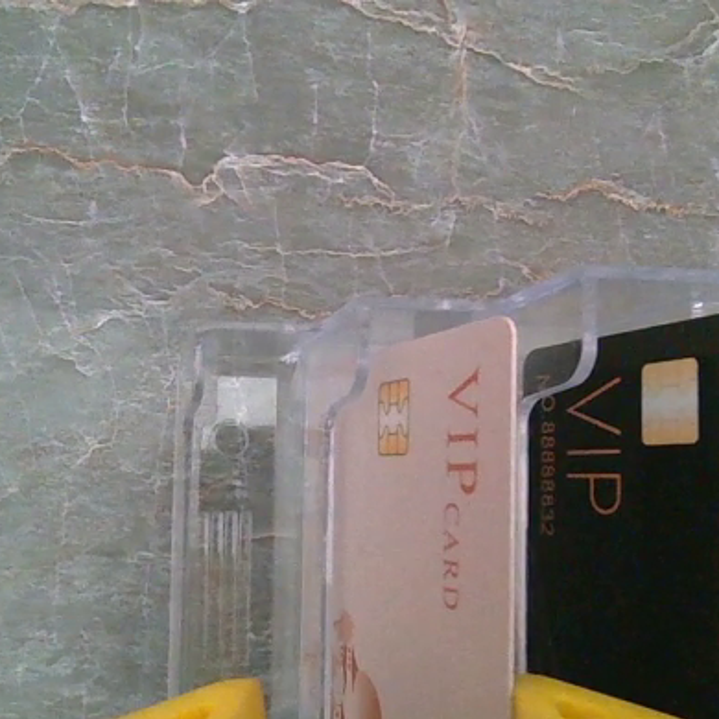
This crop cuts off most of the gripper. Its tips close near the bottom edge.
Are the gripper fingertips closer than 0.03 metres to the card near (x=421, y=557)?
Yes.
